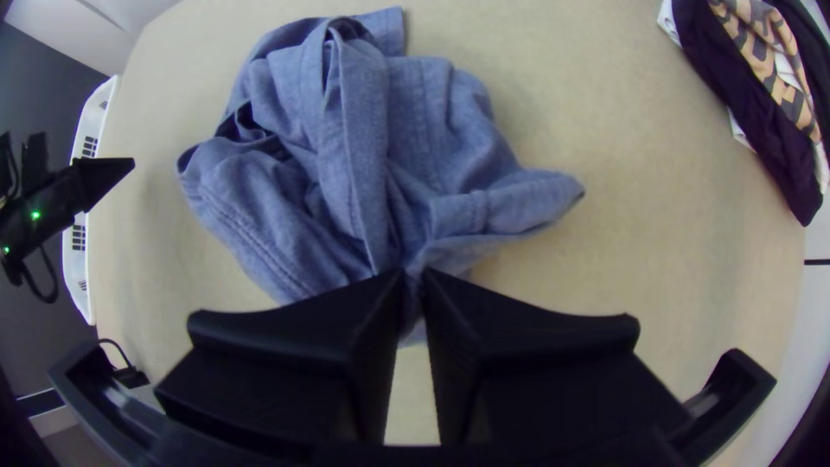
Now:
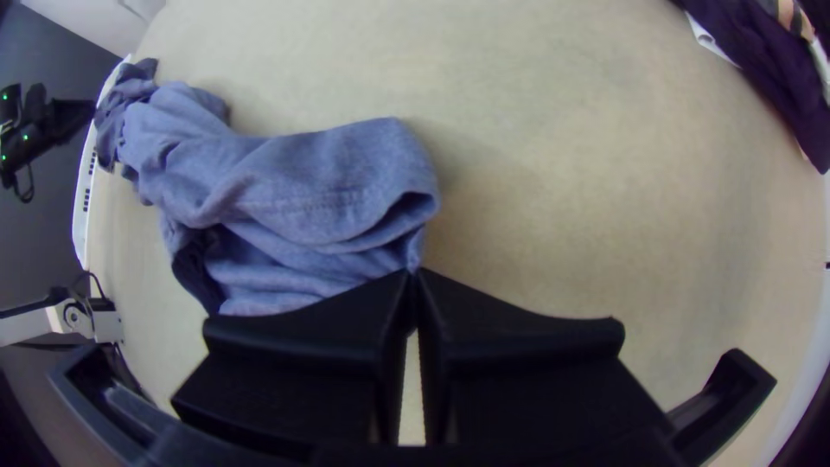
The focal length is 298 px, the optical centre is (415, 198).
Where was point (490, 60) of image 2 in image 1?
[609, 172]
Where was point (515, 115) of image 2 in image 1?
[627, 223]
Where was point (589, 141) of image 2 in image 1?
[667, 239]
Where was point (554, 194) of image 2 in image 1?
[646, 281]
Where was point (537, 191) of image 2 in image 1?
[637, 281]
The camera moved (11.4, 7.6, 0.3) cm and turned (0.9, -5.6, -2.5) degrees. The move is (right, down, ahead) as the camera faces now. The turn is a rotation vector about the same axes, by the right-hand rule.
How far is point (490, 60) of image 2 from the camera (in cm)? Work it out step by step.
In image 1: (609, 172)
Lens distortion: too large to triangulate
Estimated depth ≈ 16.7 cm
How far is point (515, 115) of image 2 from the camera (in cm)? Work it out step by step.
In image 1: (627, 223)
Lens distortion: too large to triangulate
Estimated depth ≈ 15.7 cm
